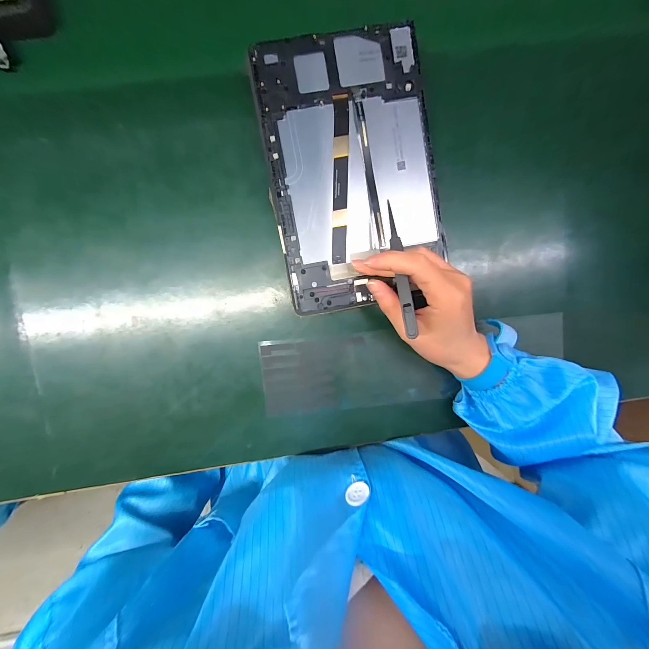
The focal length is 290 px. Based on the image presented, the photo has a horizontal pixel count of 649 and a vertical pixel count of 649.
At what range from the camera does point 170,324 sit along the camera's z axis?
30.0cm

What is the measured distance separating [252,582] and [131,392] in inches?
8.52

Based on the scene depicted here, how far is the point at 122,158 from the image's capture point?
285 millimetres

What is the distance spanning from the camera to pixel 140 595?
0.637 feet

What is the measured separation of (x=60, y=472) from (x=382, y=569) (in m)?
0.336

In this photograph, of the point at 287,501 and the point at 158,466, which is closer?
the point at 287,501

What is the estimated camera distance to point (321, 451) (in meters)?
0.311

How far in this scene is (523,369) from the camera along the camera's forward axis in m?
0.268

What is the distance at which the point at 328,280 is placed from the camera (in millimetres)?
279

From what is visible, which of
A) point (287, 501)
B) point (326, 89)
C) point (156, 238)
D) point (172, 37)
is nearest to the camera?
point (287, 501)

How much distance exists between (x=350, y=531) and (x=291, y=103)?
35.0cm

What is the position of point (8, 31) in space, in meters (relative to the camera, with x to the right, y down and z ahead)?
(-0.281, -0.261, 0.258)

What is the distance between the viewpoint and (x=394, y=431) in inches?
12.77

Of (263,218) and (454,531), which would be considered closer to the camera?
(454,531)

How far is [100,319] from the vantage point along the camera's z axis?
29.4 cm

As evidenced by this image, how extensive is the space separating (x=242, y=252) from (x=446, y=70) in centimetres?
31.5

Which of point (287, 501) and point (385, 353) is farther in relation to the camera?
point (385, 353)

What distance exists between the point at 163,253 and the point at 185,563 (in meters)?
0.276

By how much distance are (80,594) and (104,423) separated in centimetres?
14.2

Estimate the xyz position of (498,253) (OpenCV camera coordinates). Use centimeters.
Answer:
(18.5, -7.6, 31.1)

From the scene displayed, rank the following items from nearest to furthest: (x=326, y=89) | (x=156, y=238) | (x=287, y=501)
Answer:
1. (x=287, y=501)
2. (x=326, y=89)
3. (x=156, y=238)

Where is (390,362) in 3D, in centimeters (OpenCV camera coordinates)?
(7.1, 4.1, 31.5)

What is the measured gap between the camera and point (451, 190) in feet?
1.030
